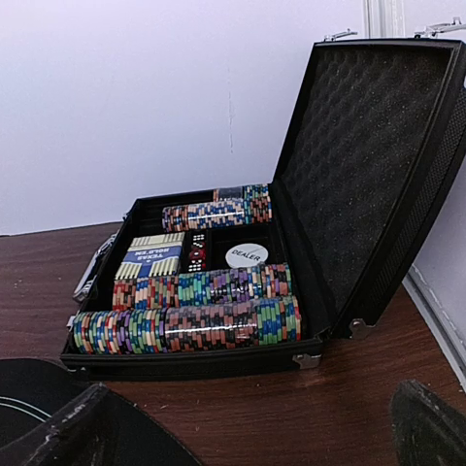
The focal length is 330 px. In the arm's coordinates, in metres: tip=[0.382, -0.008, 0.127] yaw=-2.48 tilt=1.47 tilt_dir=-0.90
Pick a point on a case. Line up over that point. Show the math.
Case: at (387, 111)
Where the gripper would land: below the image
Error right in the image ≈ 0.103 m
Error up in the image ≈ 0.170 m
Image right, in the arm's axes = (cos(yaw), sin(yaw)) = (cos(-2.48), sin(-2.48)) = (-0.789, -0.614)
Image up, in the arm's axes = (-sin(yaw), cos(yaw)) = (0.614, -0.789)
Move = error right × image right + error up × image up = 0.103 × (-0.789, -0.614) + 0.170 × (0.614, -0.789) = (0.023, -0.197) m
New position = tip + move = (0.382, -0.008) + (0.023, -0.197) = (0.405, -0.205) m
Distance to move = √(0.023² + (-0.197)²) = 0.198 m
Lined up already (within 0.02 m)? 0.198 ≥ 0.02, so no
